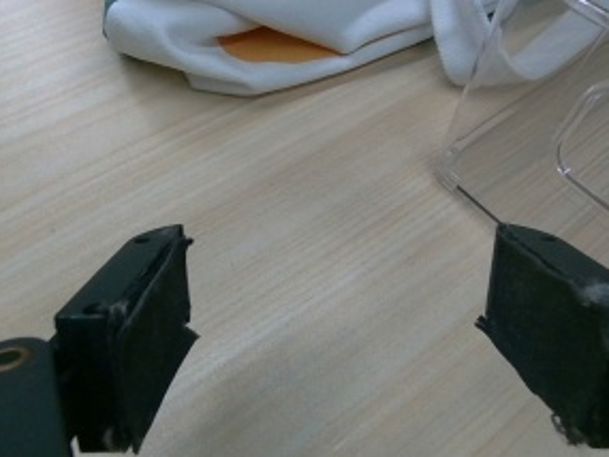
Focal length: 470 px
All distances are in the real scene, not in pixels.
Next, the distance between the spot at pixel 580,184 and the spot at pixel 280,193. 11.0 cm
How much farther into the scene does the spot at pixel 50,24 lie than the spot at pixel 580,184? 4.3 cm
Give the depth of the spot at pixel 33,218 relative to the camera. 15.8 cm
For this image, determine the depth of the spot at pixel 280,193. 16.7 cm
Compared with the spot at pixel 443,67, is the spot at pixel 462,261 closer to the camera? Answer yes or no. yes
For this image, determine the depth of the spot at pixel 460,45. 18.9 cm
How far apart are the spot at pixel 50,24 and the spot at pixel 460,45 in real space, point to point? 18.5 cm
